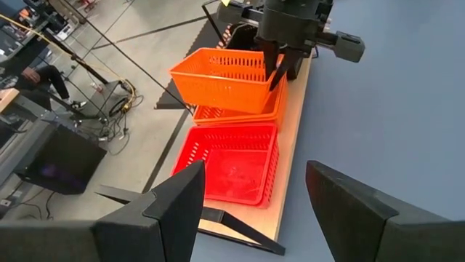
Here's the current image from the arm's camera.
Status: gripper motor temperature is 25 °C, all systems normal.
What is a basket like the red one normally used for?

Holding and carrying small items

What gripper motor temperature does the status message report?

The gripper motor temperature is reported as 25 °C.

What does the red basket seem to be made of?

It seems to be made of plastic.

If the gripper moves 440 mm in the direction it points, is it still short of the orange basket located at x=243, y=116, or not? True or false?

false

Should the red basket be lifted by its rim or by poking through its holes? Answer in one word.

Rim

